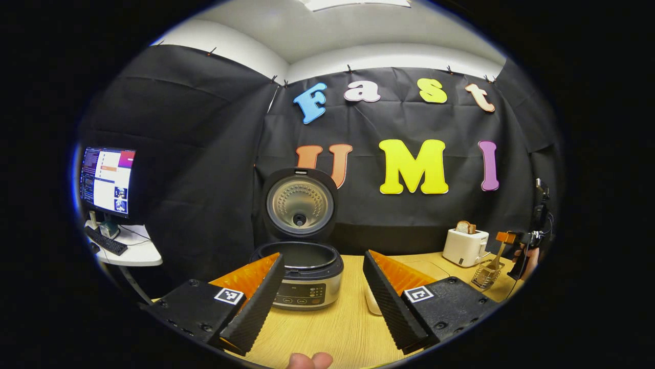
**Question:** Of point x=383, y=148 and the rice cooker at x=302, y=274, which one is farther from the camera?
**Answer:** point x=383, y=148

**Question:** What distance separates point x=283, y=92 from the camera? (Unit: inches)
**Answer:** 41.6 inches

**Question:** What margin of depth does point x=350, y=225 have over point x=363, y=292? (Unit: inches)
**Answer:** 14.4 inches

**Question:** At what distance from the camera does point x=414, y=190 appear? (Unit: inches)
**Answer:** 25.9 inches

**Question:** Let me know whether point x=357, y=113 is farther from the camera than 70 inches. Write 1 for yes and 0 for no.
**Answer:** 0

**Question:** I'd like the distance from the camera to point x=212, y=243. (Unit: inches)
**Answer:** 27.4 inches

